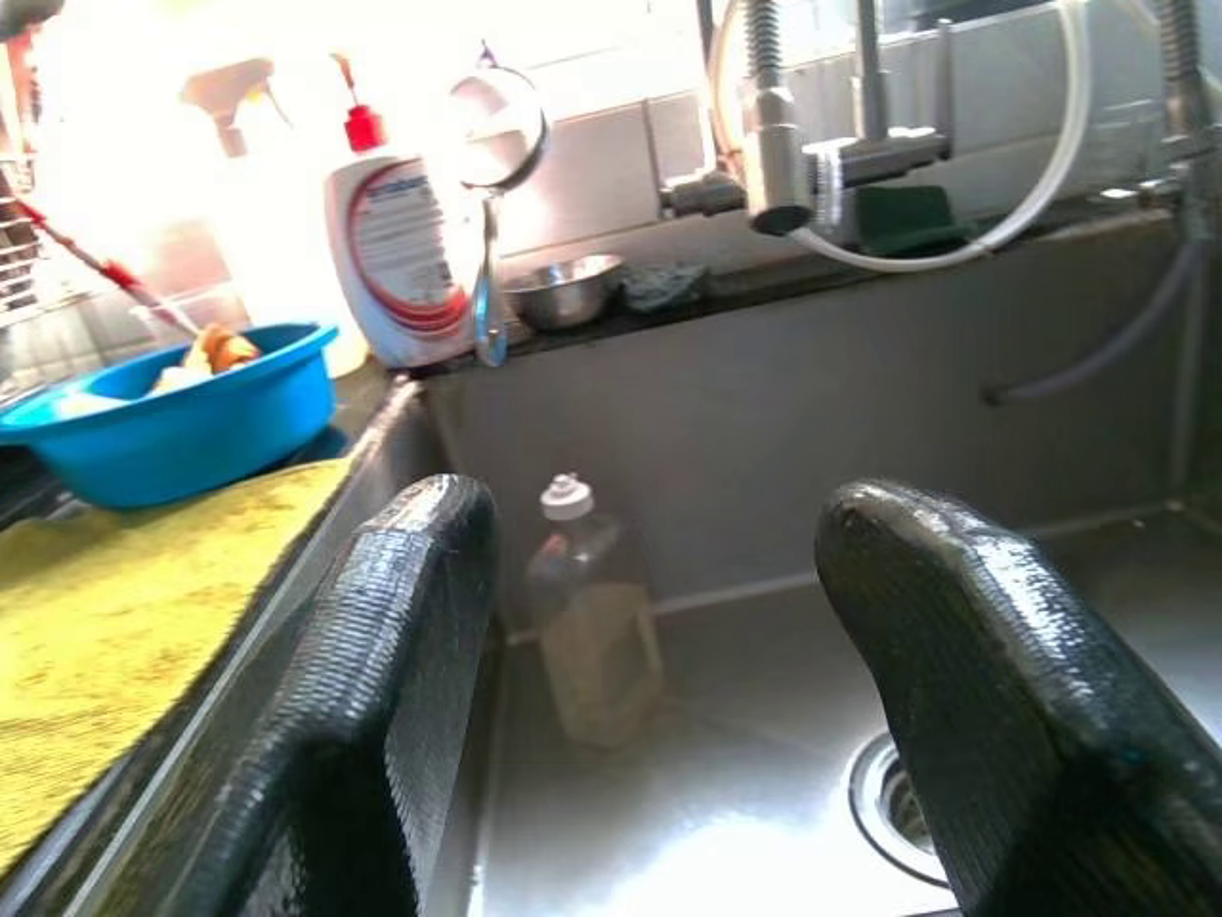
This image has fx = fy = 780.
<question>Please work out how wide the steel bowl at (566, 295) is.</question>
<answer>73 mm</answer>
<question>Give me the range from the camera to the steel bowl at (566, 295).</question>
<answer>498 mm</answer>
